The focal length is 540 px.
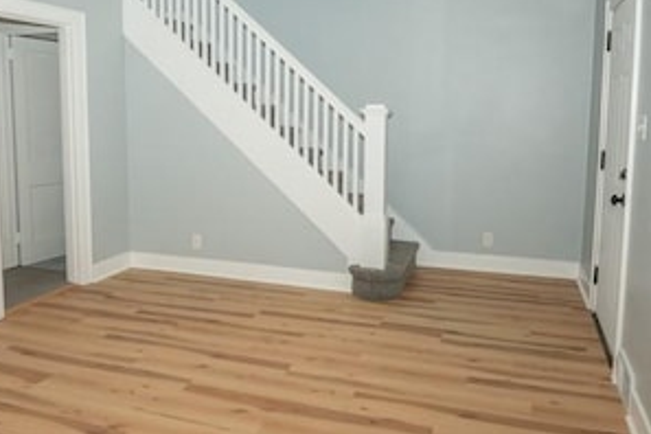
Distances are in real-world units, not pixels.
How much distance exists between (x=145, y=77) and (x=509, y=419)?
3.70 metres

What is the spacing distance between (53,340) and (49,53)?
2.94 metres

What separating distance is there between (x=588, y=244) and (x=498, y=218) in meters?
0.77

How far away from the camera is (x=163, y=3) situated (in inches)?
170

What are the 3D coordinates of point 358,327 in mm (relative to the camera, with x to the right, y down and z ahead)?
(188, 703, 3615)

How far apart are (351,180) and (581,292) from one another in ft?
6.48

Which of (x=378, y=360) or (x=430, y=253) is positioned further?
(x=430, y=253)

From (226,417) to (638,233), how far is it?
81.6 inches

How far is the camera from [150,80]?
4.45 meters

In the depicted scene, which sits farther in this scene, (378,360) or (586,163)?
(586,163)

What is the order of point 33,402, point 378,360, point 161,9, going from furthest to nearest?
point 161,9 → point 378,360 → point 33,402

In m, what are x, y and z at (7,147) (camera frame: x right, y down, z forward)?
(-2.86, -0.63, 4.52)

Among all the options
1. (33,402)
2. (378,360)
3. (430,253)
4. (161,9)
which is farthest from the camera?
(430,253)

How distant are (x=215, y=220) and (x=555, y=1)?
3.37 metres

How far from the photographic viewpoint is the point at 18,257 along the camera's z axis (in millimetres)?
4823

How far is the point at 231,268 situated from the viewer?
180 inches

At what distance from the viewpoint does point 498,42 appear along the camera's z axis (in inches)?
182

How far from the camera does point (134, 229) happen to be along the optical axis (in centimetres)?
477

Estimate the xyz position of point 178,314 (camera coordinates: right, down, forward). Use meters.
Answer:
(-1.05, 0.67, 3.76)

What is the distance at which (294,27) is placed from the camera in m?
5.00

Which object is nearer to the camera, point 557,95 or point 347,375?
point 347,375

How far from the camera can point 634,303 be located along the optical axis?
106 inches

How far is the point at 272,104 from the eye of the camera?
14.1 feet
